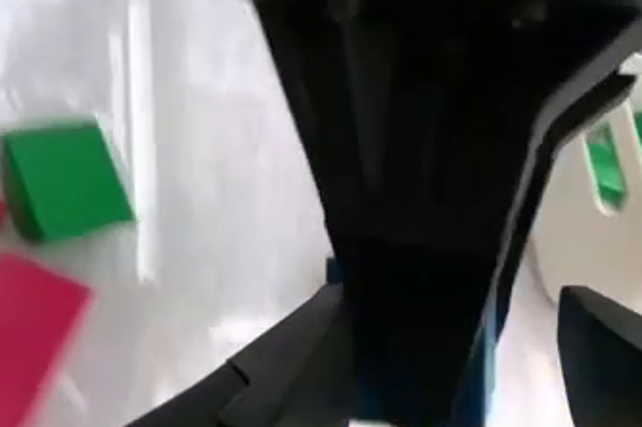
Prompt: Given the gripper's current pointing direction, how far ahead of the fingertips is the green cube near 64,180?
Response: 0.090 metres

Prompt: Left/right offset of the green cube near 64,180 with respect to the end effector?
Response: left 0.112 metres

